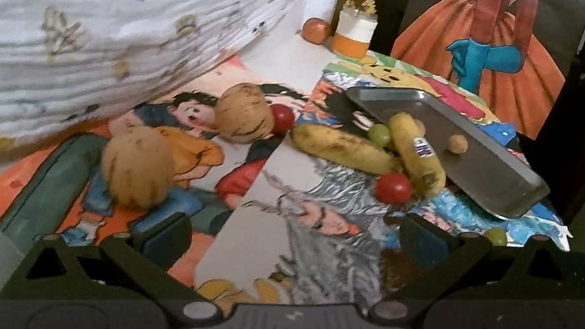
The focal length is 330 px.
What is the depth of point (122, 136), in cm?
18.0
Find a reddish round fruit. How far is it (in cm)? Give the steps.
Pixel: (393, 189)
Edges: (393, 171), (393, 204)
Size in the image = 204 - 171 = 33 px
Real size: about 2.8 cm
Distance = focal length * real size / size in the image = 330 * 2.8 / 33 = 28.0 cm
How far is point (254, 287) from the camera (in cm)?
16.3
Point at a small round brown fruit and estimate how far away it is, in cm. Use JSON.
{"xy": [137, 158], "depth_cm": 17.6}
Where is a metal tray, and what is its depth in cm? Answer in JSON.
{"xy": [491, 176], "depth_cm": 37.4}
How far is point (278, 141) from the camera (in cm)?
31.9
